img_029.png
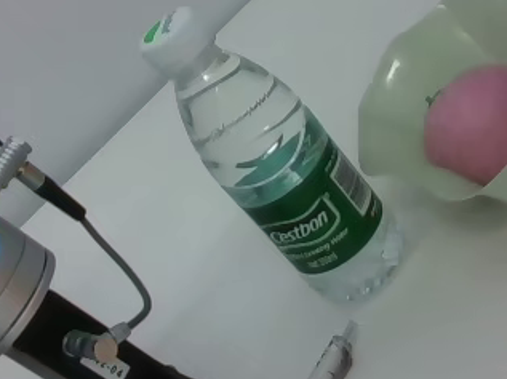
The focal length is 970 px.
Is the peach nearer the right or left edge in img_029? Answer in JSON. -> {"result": "right"}
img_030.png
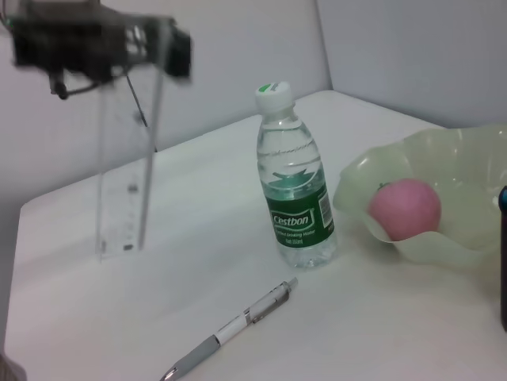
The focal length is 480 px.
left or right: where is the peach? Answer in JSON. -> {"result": "right"}
